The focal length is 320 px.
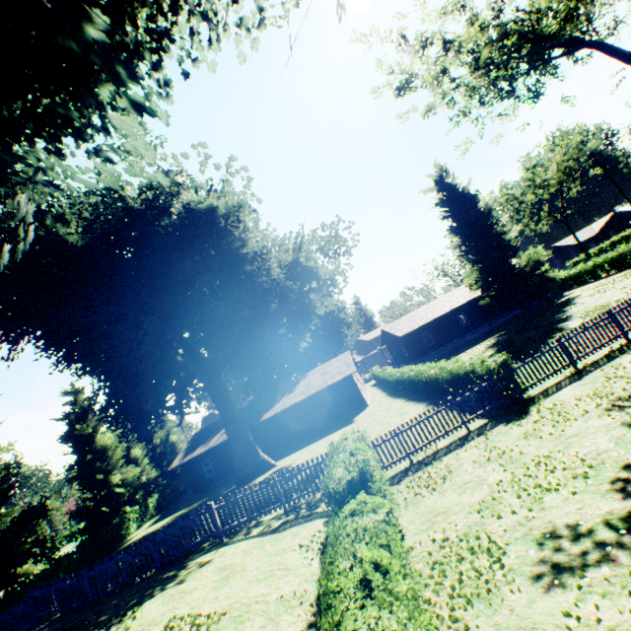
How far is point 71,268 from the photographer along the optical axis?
16047 millimetres

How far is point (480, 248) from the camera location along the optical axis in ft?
117

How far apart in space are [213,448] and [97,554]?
41.2ft

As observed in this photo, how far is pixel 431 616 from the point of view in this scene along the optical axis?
496 centimetres

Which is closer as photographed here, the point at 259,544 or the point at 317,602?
the point at 317,602

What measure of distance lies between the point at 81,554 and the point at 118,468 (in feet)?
36.8

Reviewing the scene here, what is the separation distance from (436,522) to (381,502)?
8.72 ft

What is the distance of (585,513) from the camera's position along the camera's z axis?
5688 millimetres

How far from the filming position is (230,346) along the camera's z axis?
82.7ft

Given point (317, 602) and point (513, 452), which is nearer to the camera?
point (317, 602)

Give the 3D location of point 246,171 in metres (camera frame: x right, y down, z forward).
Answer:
(-5.71, -12.03, 26.28)

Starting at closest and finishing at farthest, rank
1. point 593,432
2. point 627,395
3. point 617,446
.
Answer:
point 617,446 → point 593,432 → point 627,395

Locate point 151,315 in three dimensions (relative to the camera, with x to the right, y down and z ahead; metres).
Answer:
(-11.09, -0.03, 21.31)

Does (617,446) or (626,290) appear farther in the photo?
(626,290)

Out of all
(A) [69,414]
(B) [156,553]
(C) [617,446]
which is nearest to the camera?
(C) [617,446]

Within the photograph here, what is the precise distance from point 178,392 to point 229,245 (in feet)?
50.6

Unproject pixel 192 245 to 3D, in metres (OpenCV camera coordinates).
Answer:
(-8.01, -4.60, 20.59)

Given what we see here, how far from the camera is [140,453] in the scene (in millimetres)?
37188

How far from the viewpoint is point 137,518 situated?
3066 cm

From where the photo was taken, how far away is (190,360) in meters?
24.2

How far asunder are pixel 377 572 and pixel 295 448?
26.5 meters

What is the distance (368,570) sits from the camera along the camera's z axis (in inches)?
166

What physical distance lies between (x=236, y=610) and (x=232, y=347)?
19.6 m
